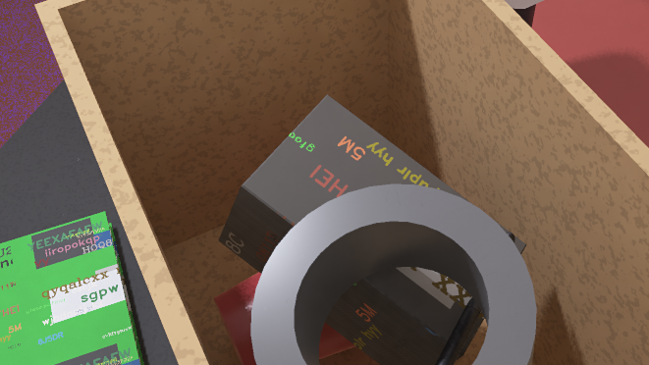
Q: Tell me which of the spot at pixel column 29, row 186 and the spot at pixel column 472, row 182 is more distant from the lens.
A: The spot at pixel column 29, row 186 is the farther one.
Q: Tell me which of the spot at pixel column 386, row 59 and the spot at pixel column 648, row 184 is more distant from the lens.
A: The spot at pixel column 386, row 59 is the farther one.
Q: What's the distance from my viewpoint to the spot at pixel column 430, row 35? In inches, please.
A: I'd estimate 17.4 inches.
